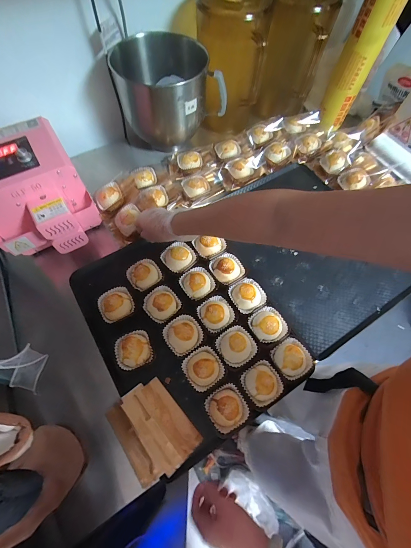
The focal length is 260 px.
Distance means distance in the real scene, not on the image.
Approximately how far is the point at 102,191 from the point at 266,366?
21.63 inches

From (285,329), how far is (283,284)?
0.383ft

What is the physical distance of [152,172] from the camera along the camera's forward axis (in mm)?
692

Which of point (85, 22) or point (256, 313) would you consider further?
point (85, 22)

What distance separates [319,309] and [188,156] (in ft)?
1.723

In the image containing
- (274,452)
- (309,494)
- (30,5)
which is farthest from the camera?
(274,452)

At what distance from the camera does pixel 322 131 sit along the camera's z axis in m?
0.829

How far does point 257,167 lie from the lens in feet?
2.434

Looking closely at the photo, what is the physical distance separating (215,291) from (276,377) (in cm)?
20.4

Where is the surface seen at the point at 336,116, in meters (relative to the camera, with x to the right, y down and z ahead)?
(0.421, -0.507, 0.833)

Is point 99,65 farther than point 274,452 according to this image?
No

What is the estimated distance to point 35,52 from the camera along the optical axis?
64.0cm

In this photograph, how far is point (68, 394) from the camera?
0.753 metres

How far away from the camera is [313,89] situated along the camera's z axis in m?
0.880

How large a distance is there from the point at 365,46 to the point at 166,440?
0.982m

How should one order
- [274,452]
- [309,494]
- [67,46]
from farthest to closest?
1. [274,452]
2. [67,46]
3. [309,494]

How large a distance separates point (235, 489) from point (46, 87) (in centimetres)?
148.8

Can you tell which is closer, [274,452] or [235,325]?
[235,325]

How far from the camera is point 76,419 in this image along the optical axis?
733 millimetres

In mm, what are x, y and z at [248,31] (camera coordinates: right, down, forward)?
(100, -569, 609)

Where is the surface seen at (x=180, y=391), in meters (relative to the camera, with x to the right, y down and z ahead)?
(-0.048, 0.224, 0.495)

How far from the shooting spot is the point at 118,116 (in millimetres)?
778

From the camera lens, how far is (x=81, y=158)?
2.398ft
